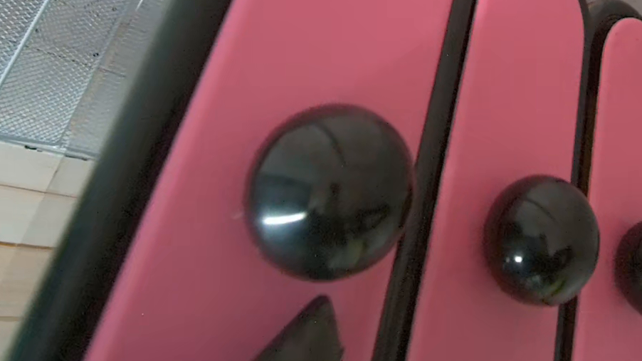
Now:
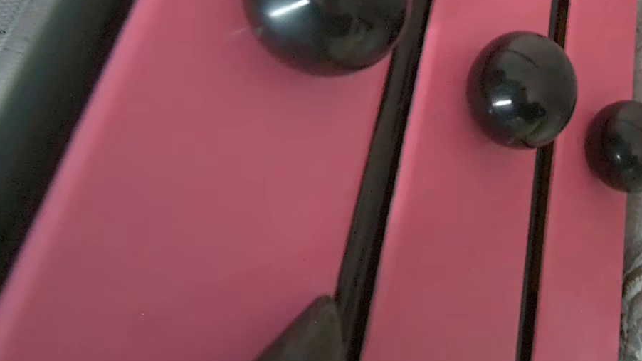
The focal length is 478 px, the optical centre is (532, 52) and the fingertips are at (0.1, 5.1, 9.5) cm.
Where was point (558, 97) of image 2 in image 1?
[579, 249]
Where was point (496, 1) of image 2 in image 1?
[514, 140]
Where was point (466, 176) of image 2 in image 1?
[483, 325]
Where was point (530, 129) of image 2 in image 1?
[549, 291]
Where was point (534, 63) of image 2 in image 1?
[552, 216]
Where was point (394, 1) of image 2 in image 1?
[397, 193]
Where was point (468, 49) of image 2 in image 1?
[485, 195]
